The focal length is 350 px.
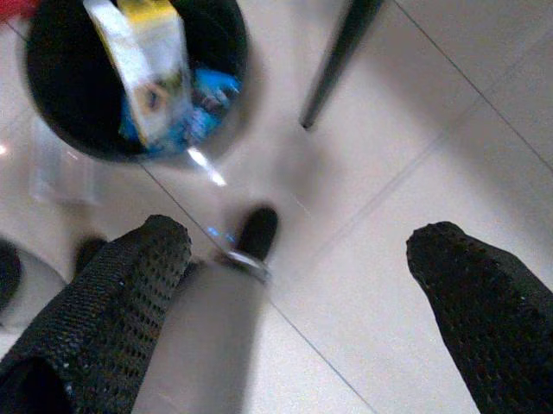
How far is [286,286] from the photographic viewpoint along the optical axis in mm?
624

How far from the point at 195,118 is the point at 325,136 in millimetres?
230

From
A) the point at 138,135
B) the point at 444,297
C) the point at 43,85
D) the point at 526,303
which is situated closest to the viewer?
the point at 526,303

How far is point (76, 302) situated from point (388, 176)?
626 millimetres

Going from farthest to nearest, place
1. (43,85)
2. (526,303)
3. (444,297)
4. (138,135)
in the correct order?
(138,135)
(43,85)
(444,297)
(526,303)

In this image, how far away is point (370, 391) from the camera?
61.8 cm

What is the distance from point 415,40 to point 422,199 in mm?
293

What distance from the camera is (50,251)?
59.5 cm

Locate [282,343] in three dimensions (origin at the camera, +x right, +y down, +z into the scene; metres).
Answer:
(0.015, 0.251, 0.617)

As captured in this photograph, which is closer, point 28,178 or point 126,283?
point 126,283

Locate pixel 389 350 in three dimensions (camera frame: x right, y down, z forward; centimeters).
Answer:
(20.9, 26.7, 62.2)

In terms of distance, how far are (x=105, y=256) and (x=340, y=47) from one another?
295 mm

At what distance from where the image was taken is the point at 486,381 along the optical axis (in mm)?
69

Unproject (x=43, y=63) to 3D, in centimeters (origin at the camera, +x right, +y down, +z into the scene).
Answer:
(-27.1, -16.5, 40.7)

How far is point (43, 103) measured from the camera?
1.297ft

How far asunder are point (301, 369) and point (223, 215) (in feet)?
1.015

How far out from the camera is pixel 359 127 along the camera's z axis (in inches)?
24.78

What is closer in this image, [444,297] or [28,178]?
[444,297]

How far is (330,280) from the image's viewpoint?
627 mm

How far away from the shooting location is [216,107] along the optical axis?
1.797 feet

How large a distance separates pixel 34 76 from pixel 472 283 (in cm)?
47.8

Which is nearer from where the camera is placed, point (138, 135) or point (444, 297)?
point (444, 297)

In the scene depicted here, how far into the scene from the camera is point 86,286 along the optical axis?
64 mm
